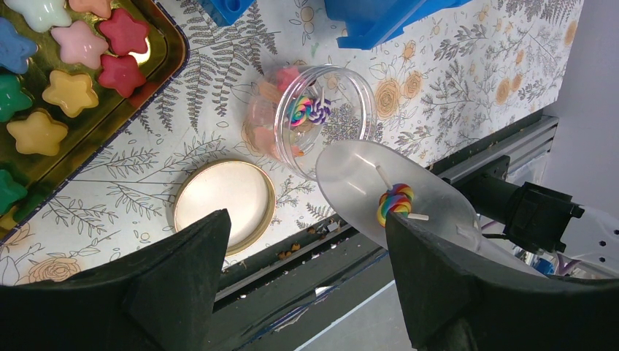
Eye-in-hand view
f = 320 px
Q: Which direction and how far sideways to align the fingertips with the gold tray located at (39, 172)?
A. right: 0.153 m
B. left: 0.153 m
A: B
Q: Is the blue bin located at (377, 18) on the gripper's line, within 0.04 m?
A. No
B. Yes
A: A
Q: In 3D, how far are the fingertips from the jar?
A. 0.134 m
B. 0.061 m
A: A
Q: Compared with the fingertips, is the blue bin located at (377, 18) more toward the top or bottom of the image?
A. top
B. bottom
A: A
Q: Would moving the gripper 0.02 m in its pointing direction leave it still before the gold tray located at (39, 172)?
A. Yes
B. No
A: A
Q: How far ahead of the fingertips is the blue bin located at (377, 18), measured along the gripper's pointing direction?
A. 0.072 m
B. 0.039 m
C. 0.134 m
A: C
